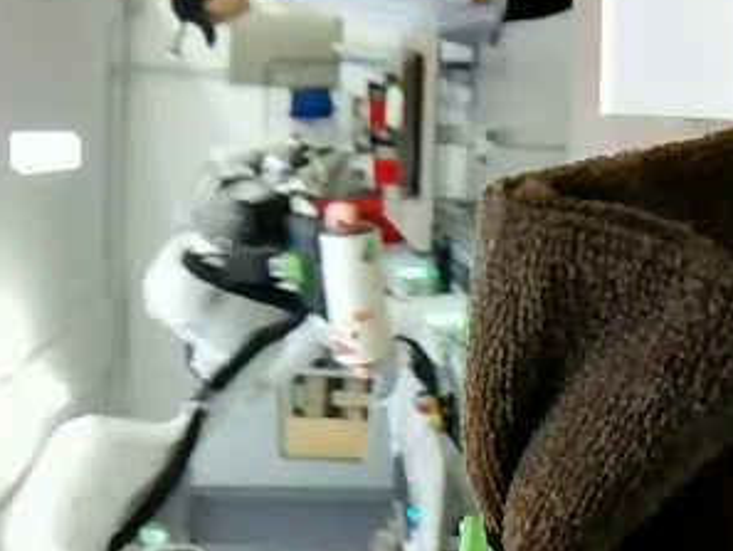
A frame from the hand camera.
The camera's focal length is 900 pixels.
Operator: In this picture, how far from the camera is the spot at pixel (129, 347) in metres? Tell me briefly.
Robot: Approximately 5.9 meters.
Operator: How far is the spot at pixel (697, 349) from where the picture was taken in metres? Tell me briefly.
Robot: Somewhere near 0.1 meters.
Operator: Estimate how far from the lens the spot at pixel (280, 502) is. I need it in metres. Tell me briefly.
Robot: It's 6.1 meters away.
